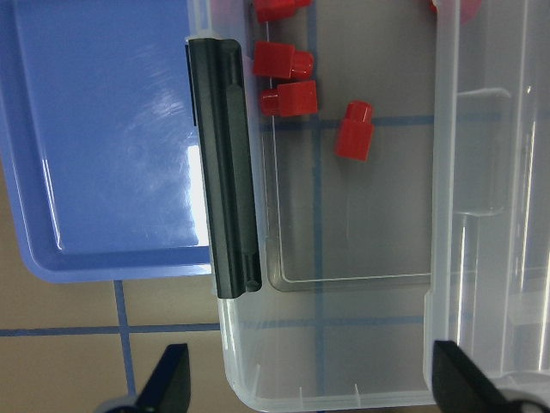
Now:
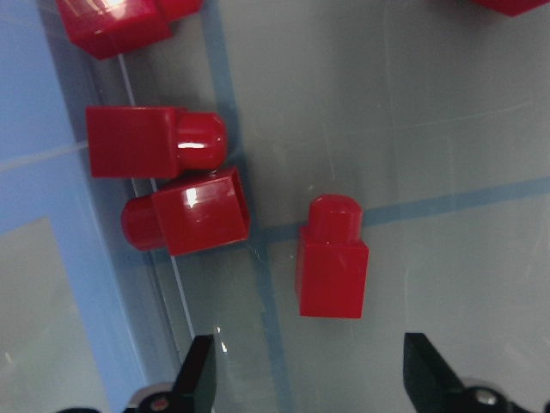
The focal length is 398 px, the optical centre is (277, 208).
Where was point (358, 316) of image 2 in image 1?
[364, 159]
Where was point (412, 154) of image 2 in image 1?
[402, 90]
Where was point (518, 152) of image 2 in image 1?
[457, 96]
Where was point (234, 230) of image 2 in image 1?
[312, 107]
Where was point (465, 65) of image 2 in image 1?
[433, 47]
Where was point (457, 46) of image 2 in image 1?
[430, 37]
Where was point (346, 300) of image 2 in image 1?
[360, 149]
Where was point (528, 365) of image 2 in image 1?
[454, 220]
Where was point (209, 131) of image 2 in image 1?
[306, 60]
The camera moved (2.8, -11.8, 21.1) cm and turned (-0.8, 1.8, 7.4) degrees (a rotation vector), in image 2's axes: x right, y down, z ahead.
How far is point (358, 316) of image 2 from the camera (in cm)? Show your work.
Same point in image 1: (364, 159)
Lens distortion: small
Corrected for the turn = (364, 159) rotated by (0.8, -1.8, -7.4) degrees = (344, 144)
Parallax in y = 144 - 316 = -172 px
Pixels from centre = 144 - 208 = -64 px
Depth = (focal length × move down - pixels from centre × move ahead) / parallax = (398 × (-11.8) - (-64) × 21.1) / (-172) = (-4696.4 - (-1350.4)) / (-172) = -3346 / (-172) = 19.5 cm
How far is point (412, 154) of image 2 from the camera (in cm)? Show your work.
Same point in image 1: (402, 90)
Lens distortion: small
Corrected for the turn = (402, 90) rotated by (0.8, -1.8, -7.4) degrees = (372, 71)
Parallax in y = 71 - 154 = -83 px
Pixels from centre = 71 - 208 = -137 px
Depth = (focal length × move down - pixels from centre × move ahead) / parallax = (398 × (-11.8) - (-137) × 21.1) / (-83) = (-4696.4 - (-2890.7)) / (-83) = -1805.7 / (-83) = 21.8 cm
